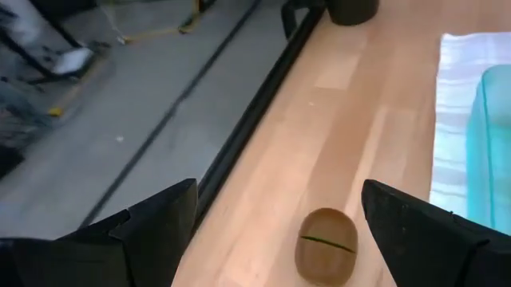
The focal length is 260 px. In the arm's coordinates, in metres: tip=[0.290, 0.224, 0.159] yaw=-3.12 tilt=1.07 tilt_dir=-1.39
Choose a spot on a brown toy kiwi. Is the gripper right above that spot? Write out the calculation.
Brown toy kiwi: pixel (325, 252)
Spot straight below the gripper: (317, 269)
Offset right in the image ≈ 0.009 m
Offset up in the image ≈ 0.011 m
Image right, in the arm's axes = (cos(yaw), sin(yaw)) = (cos(-3.12), sin(-3.12)) = (-1.000, -0.022)
Image up, in the arm's axes = (-sin(yaw), cos(yaw)) = (0.022, -1.000)
Move = offset right · image right + offset up · image up = 0.009 · (-1.000, -0.022) + 0.011 · (0.022, -1.000) = (-0.009, -0.011) m
New position = tip + move = (0.290, 0.224) + (-0.009, -0.011) = (0.281, 0.213) m
Length of the move = √((-0.009)² + (-0.011)²) = 0.014 m
Lined up (within 0.02 m)? 0.014 < 0.02, so yes
